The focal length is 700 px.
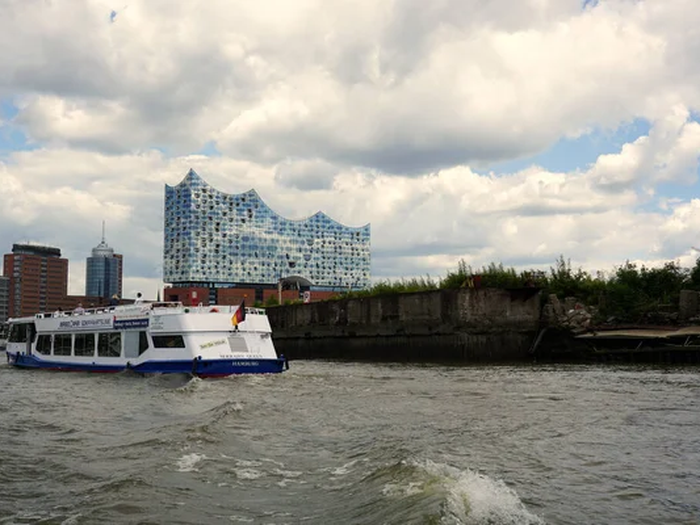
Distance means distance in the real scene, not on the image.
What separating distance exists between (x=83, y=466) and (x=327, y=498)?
14.5ft

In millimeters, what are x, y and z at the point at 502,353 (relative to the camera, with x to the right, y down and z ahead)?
(8701, 5222, 39894)

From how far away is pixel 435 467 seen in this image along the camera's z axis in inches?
387

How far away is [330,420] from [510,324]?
26.2 m

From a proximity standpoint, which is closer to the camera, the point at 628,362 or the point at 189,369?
the point at 189,369

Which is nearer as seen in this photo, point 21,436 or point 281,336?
point 21,436

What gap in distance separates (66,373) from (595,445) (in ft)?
96.2

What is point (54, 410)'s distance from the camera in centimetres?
1869

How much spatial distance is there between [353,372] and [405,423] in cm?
1810

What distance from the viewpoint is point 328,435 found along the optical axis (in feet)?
46.4

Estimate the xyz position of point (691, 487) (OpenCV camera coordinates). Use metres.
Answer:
(4.45, 2.94, 9.14)

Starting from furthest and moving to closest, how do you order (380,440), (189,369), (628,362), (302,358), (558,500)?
(302,358) > (628,362) > (189,369) > (380,440) > (558,500)

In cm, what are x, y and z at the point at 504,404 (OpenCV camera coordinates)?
(397, 366, 1791)

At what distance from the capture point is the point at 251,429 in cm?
1484

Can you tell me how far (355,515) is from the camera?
8072mm

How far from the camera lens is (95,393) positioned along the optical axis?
78.0 feet

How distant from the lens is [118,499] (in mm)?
8743

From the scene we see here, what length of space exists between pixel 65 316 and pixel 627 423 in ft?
99.9

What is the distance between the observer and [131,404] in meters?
20.0

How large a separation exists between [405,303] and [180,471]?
116 ft

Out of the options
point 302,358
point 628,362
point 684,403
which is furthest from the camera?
point 302,358

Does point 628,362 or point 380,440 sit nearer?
point 380,440

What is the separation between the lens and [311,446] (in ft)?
42.2
